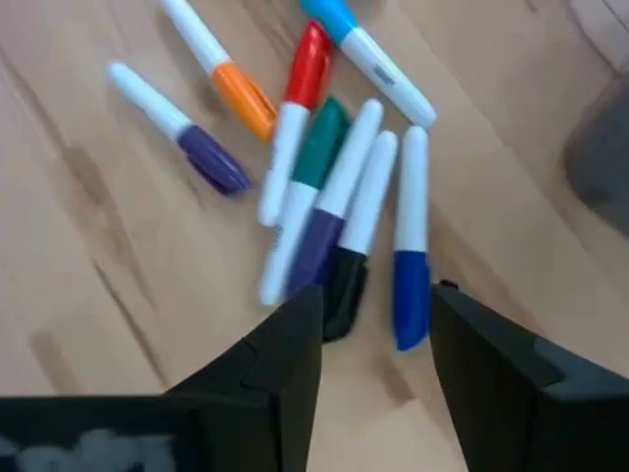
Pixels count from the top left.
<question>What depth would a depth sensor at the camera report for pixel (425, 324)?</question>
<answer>It's roughly 16.1 cm from the lens.</answer>
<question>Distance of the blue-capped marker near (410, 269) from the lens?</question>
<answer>It's 16.2 cm away.</answer>
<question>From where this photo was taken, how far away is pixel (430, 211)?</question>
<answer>About 17.3 cm.</answer>
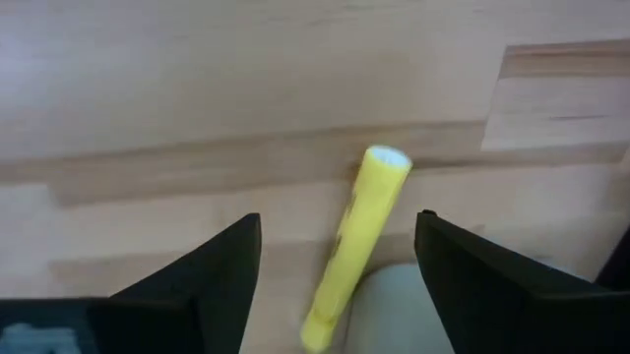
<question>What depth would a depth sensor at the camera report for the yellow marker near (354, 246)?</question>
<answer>It's roughly 14.8 cm from the lens.</answer>
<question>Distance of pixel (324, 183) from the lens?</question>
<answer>It's 14.2 cm away.</answer>
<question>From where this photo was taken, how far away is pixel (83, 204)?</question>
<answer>About 13.9 cm.</answer>
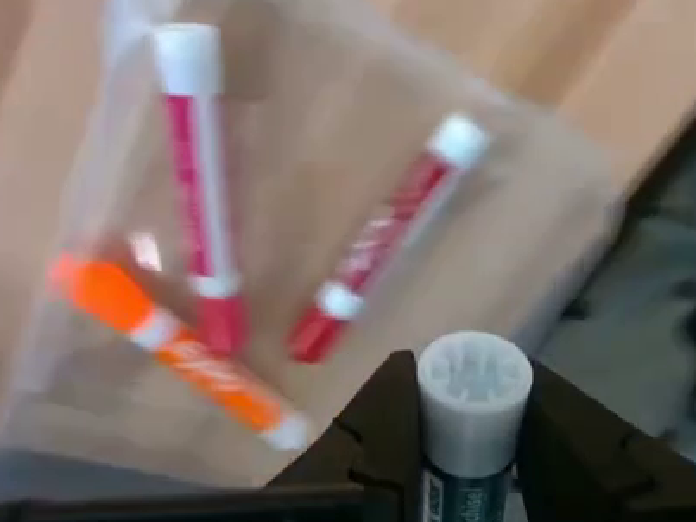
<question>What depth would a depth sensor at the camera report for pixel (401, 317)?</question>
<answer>It's roughly 25.9 cm from the lens.</answer>
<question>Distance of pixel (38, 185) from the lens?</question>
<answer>It's 20.4 cm away.</answer>
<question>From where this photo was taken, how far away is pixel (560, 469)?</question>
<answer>About 6.8 cm.</answer>
